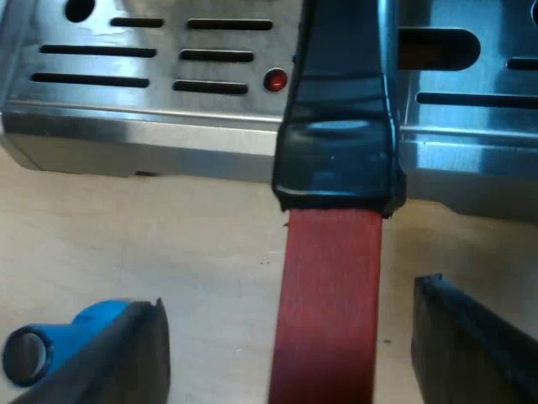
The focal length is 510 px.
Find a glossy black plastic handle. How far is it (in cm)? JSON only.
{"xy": [337, 145], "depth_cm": 10.3}
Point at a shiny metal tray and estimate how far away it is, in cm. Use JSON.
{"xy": [97, 98], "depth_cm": 24.6}
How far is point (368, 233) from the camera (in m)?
0.10
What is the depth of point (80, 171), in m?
0.28
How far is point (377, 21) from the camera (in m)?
0.11
